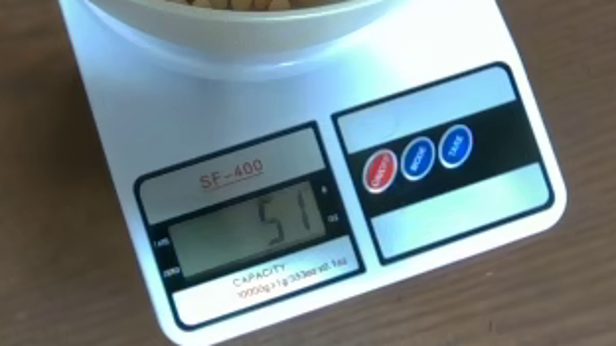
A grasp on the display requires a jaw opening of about 20 millimeters.
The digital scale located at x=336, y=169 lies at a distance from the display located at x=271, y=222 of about 29 millimeters.
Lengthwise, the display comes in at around 51 millimeters.
